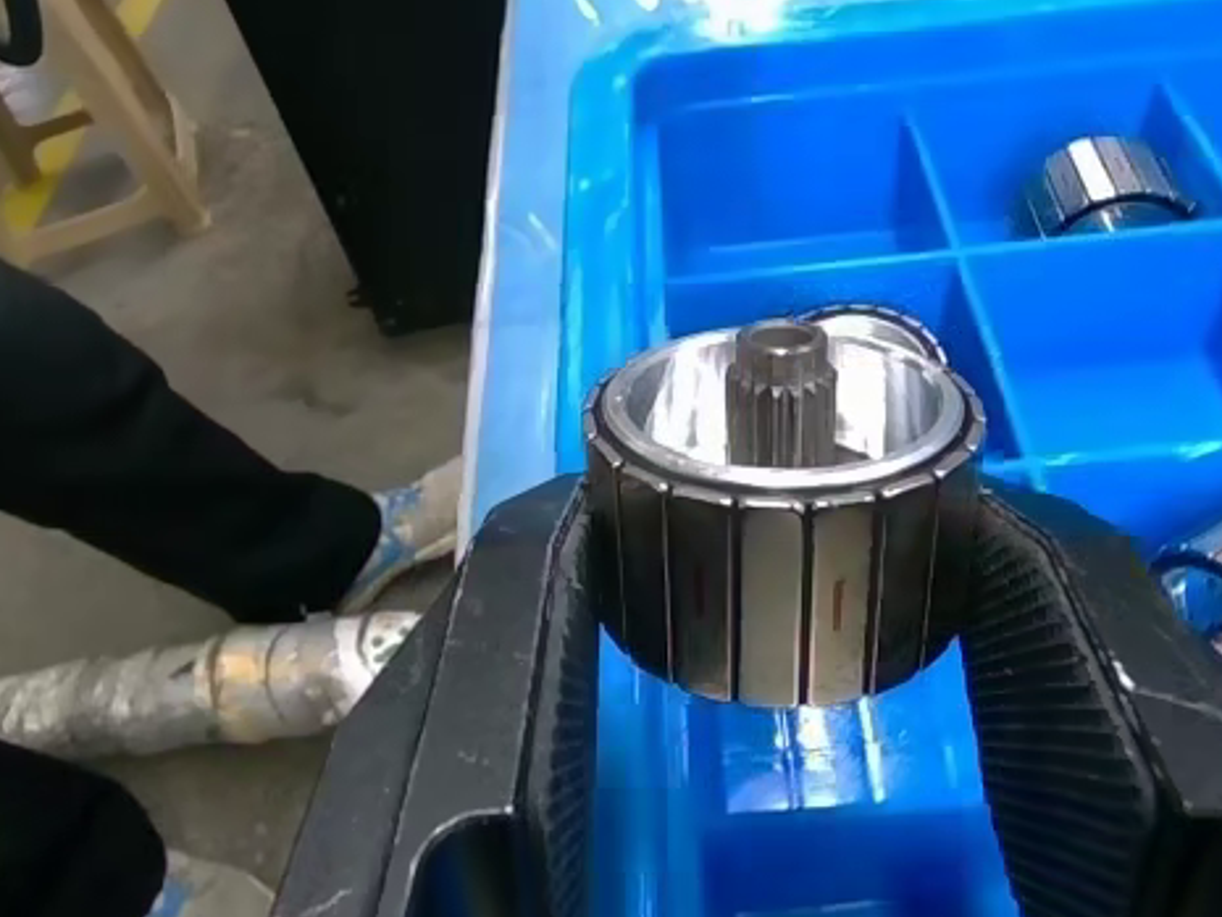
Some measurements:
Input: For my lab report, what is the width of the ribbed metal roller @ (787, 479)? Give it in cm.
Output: 3.2 centimeters.
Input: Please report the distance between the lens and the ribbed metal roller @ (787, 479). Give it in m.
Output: 0.081 meters.
